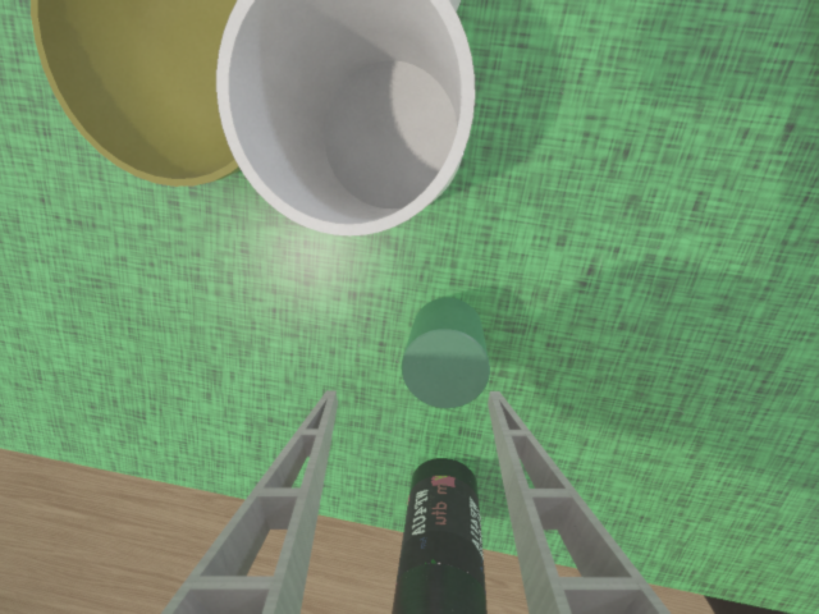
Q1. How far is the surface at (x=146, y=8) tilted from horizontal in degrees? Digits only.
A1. 31

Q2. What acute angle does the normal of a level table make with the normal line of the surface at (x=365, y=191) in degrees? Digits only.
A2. 0

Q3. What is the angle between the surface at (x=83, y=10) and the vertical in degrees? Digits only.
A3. 31

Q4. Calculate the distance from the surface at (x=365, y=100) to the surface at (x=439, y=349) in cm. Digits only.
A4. 12

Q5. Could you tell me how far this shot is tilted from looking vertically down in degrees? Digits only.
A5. 19

